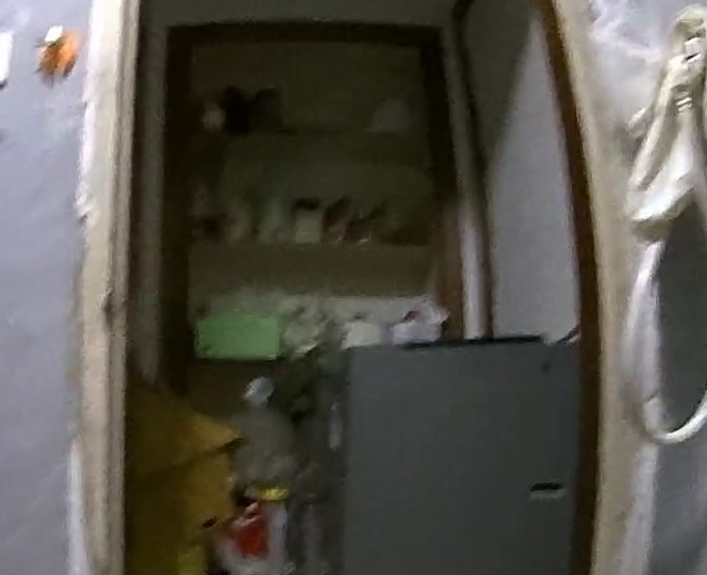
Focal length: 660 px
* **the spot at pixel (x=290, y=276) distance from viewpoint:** 211.1 cm
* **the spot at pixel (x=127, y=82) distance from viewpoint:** 86.3 cm
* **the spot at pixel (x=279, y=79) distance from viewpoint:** 225.7 cm
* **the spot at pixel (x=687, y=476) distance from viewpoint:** 80.7 cm
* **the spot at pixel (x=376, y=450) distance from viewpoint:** 112.4 cm
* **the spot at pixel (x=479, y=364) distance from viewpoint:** 119.3 cm
